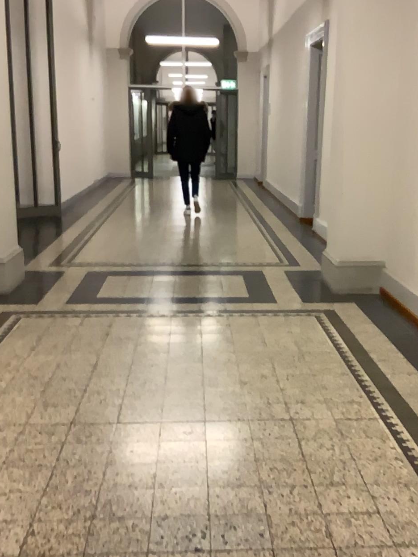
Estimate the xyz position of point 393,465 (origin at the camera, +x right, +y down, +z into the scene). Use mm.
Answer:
(737, 748, 2822)

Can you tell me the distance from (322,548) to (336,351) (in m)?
2.03

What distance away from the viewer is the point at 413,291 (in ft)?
16.0

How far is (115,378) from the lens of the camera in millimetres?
3784

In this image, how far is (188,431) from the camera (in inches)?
124

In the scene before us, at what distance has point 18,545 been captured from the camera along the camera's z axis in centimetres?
231

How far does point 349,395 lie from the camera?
357cm

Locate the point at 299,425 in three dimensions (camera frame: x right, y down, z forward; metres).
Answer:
(0.41, 0.67, 3.22)

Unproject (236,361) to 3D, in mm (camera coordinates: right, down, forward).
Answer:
(154, 473, 4066)

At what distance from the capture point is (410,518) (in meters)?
2.44

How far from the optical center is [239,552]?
226 cm

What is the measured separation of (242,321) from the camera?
4.84 meters

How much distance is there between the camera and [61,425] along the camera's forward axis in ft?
10.5
